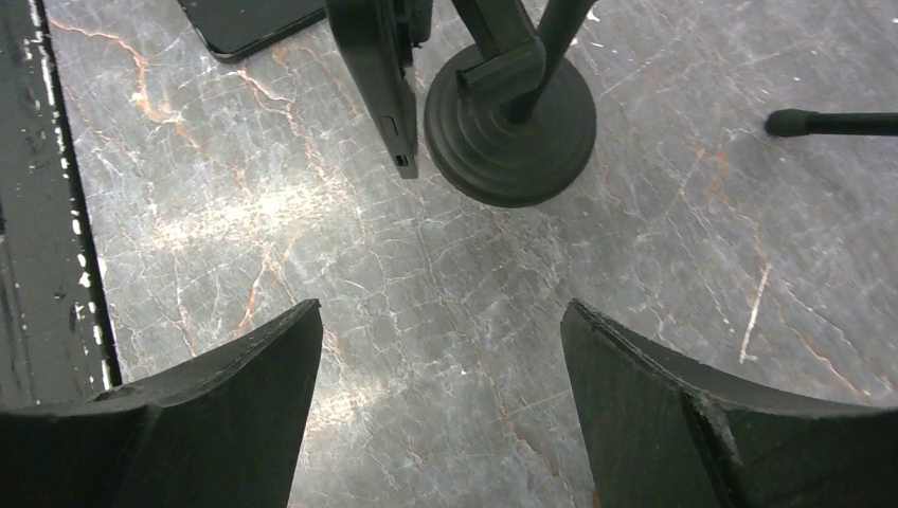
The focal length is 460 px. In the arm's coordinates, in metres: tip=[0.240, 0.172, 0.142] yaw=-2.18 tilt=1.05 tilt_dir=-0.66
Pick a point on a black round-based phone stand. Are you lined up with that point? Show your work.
Black round-based phone stand: pixel (509, 163)
Going straight down, the gripper lands at: (423, 316)
Offset right in the picture ≈ 0.053 m
Offset up in the picture ≈ 0.095 m
Picture right, in the arm's axes = (cos(yaw), sin(yaw)) = (cos(-2.18), sin(-2.18)) = (-0.572, -0.820)
Picture up, in the arm's axes = (-sin(yaw), cos(yaw)) = (0.820, -0.572)
Move = offset right × picture right + offset up × picture up = 0.053 × (-0.572, -0.820) + 0.095 × (0.820, -0.572) = (0.048, -0.098) m
Target = tip + move = (0.240, 0.172) + (0.048, -0.098) = (0.288, 0.074) m
Length of the move = √(0.048² + (-0.098)²) = 0.109 m
Lined up (within 0.02 m)? 0.109 ≥ 0.02, so no
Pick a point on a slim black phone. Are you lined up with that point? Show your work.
Slim black phone: pixel (241, 25)
Going straight down, the gripper lands at: (423, 316)
Offset right in the picture ≈ -0.119 m
Offset up in the picture ≈ 0.185 m
Picture right, in the arm's axes = (cos(yaw), sin(yaw)) = (cos(-2.18), sin(-2.18)) = (-0.572, -0.820)
Picture up, in the arm's axes = (-sin(yaw), cos(yaw)) = (0.820, -0.572)
Move = offset right × picture right + offset up × picture up = -0.119 × (-0.572, -0.820) + 0.185 × (0.820, -0.572) = (0.220, -0.008) m
Target = tip + move = (0.240, 0.172) + (0.220, -0.008) = (0.460, 0.164) m
Length of the move = √(0.220² + (-0.008)²) = 0.220 m
Lined up (within 0.02 m)? 0.220 ≥ 0.02, so no
